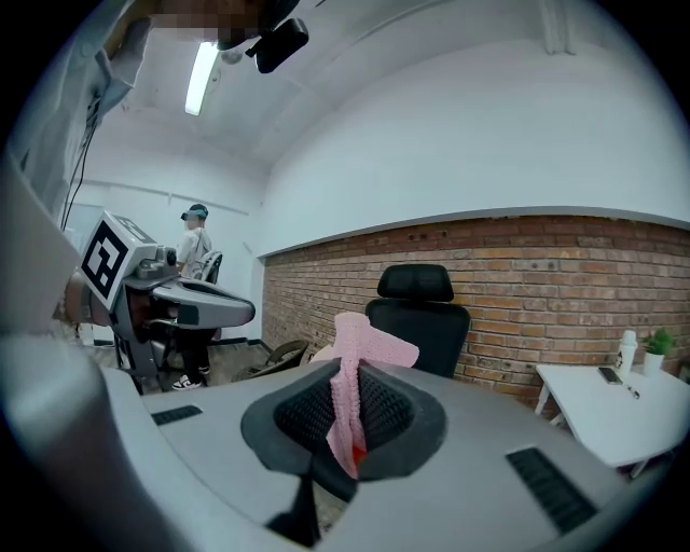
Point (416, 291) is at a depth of 0.77 m.
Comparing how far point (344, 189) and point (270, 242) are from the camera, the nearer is point (344, 189).
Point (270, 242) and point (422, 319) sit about 2.06 m from each other.
